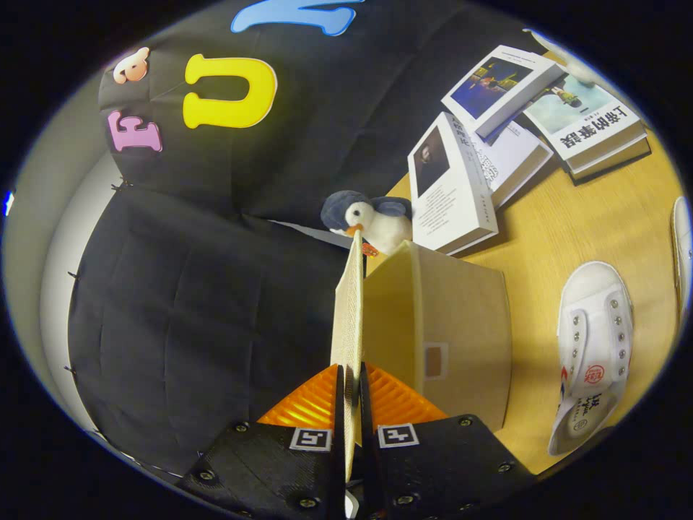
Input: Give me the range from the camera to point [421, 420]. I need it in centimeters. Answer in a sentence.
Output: The distance from the camera to point [421, 420] is 7.2 centimeters.
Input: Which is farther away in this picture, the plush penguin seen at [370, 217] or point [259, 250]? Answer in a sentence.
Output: Of the plush penguin seen at [370, 217] and point [259, 250], the one with the larger depth is point [259, 250].
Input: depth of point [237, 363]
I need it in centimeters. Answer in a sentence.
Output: The range from the camera to point [237, 363] is 79.7 centimeters.
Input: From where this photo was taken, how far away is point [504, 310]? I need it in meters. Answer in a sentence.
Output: Point [504, 310] is at a depth of 0.252 meters.
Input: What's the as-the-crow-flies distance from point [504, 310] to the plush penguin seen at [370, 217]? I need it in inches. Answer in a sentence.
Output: The segment joining point [504, 310] and the plush penguin seen at [370, 217] has a length of 11.6 inches.
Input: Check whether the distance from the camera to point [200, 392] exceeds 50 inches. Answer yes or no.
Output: No
